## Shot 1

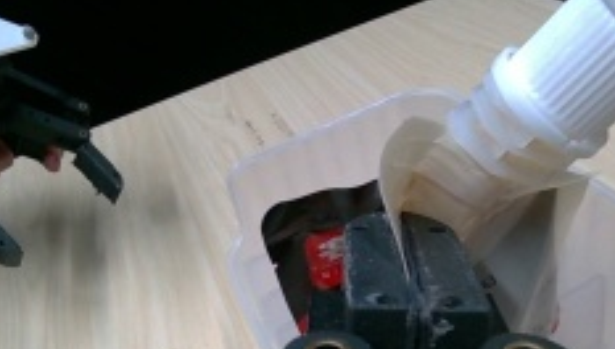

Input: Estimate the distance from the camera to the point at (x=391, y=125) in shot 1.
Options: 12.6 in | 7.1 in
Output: 12.6 in
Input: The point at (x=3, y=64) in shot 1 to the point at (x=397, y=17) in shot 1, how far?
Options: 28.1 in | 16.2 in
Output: 16.2 in
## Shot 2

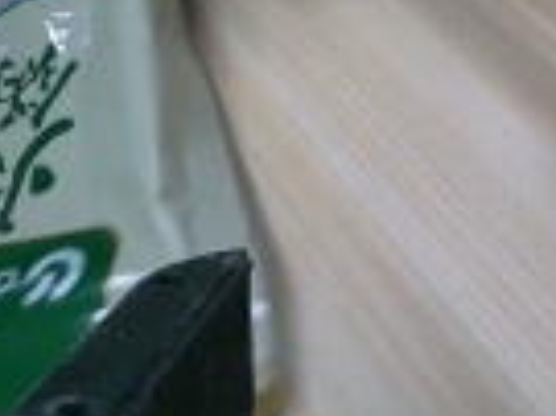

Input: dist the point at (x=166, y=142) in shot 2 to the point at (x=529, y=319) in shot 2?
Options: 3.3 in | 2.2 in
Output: 3.3 in
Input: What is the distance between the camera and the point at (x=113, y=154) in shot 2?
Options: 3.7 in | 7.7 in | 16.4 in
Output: 7.7 in
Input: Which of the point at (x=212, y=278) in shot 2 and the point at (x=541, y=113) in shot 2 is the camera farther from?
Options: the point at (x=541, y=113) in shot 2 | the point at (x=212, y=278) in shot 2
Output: the point at (x=541, y=113) in shot 2
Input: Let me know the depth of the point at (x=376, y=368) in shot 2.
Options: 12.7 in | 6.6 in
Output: 6.6 in
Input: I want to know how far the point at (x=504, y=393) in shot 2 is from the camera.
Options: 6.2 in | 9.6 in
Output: 6.2 in
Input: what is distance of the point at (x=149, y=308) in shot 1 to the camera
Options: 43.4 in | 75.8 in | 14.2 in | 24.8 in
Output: 14.2 in
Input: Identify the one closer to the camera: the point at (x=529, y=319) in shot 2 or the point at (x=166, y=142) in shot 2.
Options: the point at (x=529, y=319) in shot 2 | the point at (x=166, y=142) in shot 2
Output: the point at (x=529, y=319) in shot 2
